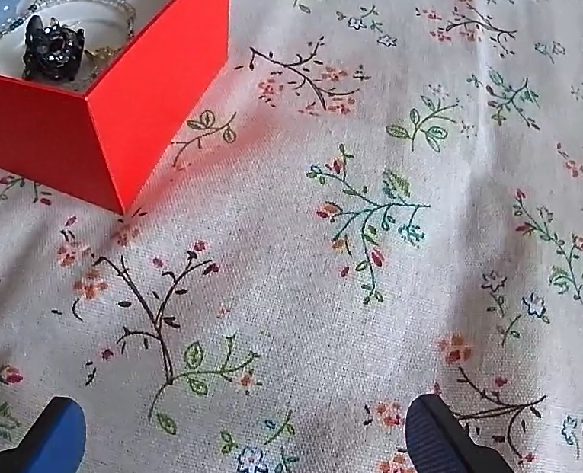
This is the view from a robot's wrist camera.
Q: What's the depth to pixel (171, 112)? (Unit: cm)
A: Approx. 16.3 centimeters
Q: Let me know the depth of pixel (20, 272). (Unit: cm)
A: Approx. 14.2 centimeters
Q: Could you estimate how much farther pixel (376, 7) is from the camera than pixel (107, 323)? (Unit: cm)
A: Approx. 8.5 centimeters
Q: Can you tell me whether pixel (537, 84) or pixel (432, 257) is closer to the camera?
A: Pixel (432, 257)
Q: Please compute the straight-line distance between pixel (171, 112) and pixel (432, 257). (Unit: cm)
A: Approx. 10.6 centimeters
Q: Please report the distance between the lens and pixel (311, 94). (Unit: cm)
A: Approx. 19.0 centimeters
Q: What's the straight distance from pixel (20, 272) over to pixel (537, 84)? (Unit: cm)
A: Approx. 24.9 centimeters
